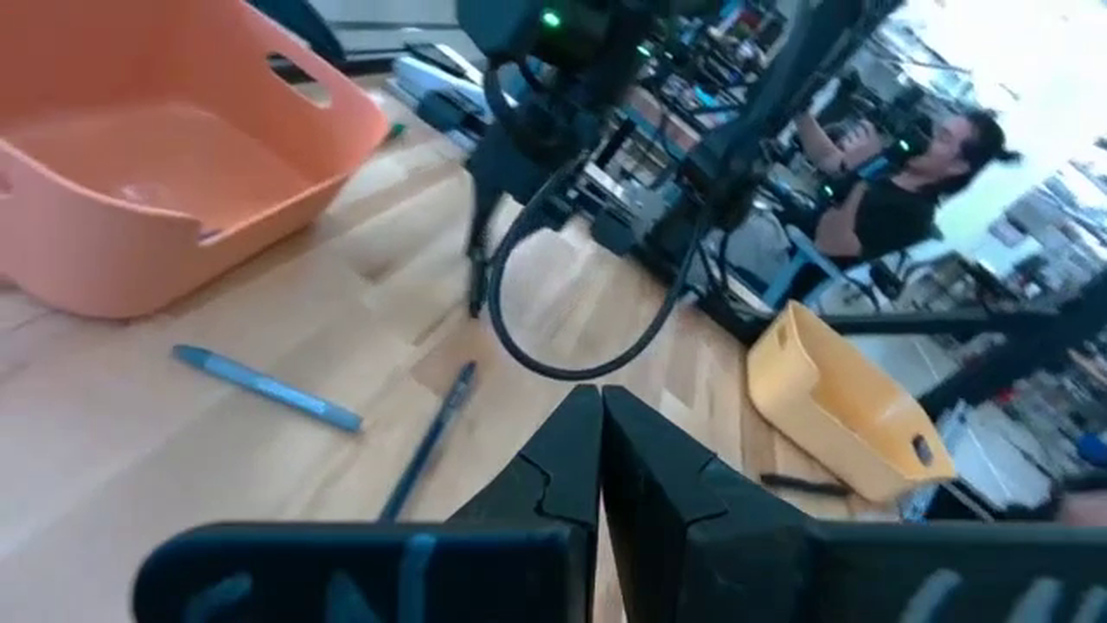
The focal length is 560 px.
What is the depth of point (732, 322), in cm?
65.2
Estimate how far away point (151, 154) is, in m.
0.317
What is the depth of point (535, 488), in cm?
6.5
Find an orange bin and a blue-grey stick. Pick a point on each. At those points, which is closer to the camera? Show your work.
Orange bin: pixel (175, 158), depth ~ 32.7 cm
Blue-grey stick: pixel (204, 360), depth ~ 25.3 cm
Comparison: 25.3 < 32.7
Closer: blue-grey stick
